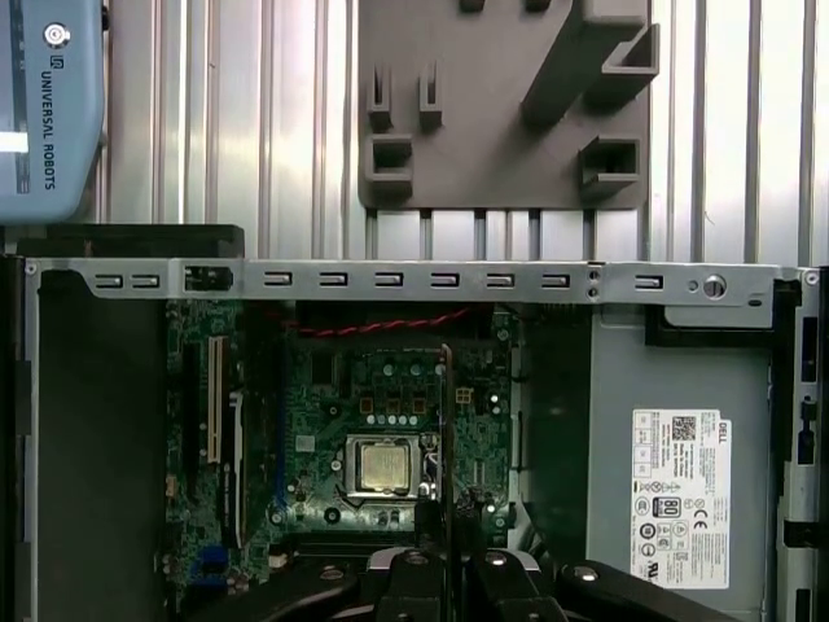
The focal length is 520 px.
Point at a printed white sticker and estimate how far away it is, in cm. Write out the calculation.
Location: (680, 491)
Opposite edges: (631, 498), (729, 500)
Apparent size = √((729 - 631)² + (500 - 498)²) = 98 px
Actual size ≈ 4.2 cm
Distance = focal length × actual size / apparent size = 520 × 4.2 / 98 = 22.3 cm
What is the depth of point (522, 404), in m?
0.362
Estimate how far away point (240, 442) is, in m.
0.291
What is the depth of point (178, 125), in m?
0.372
